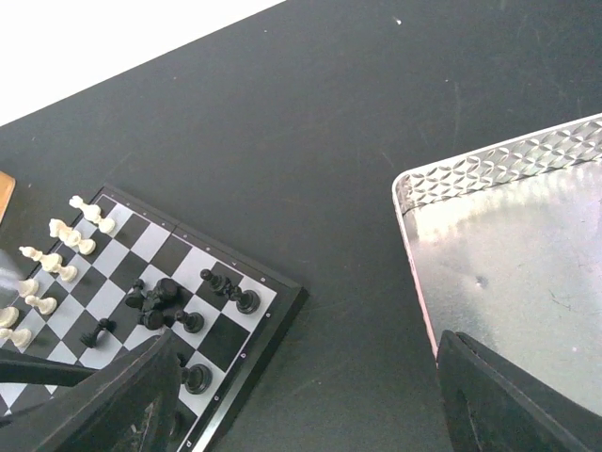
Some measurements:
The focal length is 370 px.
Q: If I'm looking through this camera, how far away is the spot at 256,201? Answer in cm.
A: 33.6 cm
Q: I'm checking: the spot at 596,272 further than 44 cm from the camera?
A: no
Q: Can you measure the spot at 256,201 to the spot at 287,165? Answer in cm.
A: 4.5 cm
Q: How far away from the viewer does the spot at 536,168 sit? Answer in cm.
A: 24.3 cm
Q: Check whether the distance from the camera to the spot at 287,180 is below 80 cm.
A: yes
